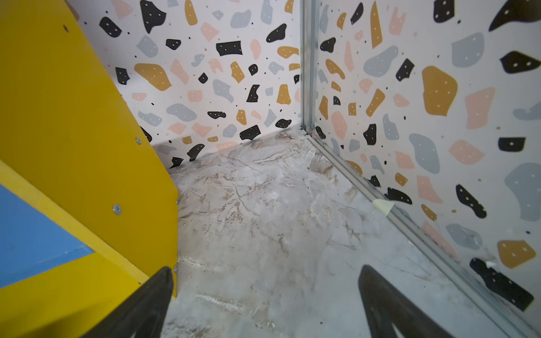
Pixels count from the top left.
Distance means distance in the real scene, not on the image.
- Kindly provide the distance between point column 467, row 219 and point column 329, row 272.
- about 20.1 cm
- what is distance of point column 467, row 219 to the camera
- about 25.8 cm
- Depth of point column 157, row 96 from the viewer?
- about 39.5 cm
